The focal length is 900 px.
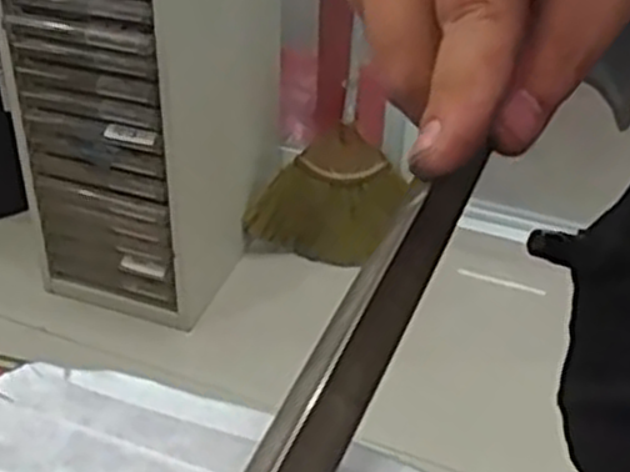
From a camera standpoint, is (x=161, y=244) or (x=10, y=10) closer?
(x=10, y=10)

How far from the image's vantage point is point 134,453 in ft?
0.531

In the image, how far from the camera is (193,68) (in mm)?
1259

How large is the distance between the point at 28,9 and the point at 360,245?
692 mm

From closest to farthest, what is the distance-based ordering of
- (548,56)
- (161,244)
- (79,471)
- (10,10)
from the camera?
(79,471) < (548,56) < (10,10) < (161,244)

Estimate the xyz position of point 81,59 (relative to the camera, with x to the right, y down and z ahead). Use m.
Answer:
(-0.333, -0.252, 1.239)

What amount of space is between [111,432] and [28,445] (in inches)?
0.60

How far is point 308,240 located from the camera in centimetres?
160.2

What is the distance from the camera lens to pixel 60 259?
57.27 inches

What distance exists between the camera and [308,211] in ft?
5.283

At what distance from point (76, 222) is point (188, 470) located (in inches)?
51.16

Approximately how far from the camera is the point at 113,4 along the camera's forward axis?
1180mm

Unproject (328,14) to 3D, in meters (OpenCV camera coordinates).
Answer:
(0.024, -0.503, 2.022)

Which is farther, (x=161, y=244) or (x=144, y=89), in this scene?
(x=161, y=244)

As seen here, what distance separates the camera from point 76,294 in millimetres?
1480

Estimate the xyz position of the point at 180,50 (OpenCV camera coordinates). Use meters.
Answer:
(-0.188, -0.257, 1.215)

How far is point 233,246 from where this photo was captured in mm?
1584

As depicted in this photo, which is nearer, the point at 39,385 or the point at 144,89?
the point at 39,385

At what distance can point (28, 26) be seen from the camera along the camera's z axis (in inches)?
48.88

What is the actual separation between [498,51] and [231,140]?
4.183 feet

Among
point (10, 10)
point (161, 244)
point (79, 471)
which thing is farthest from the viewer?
point (161, 244)

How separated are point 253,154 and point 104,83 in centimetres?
37.0

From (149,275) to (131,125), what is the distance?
0.877ft
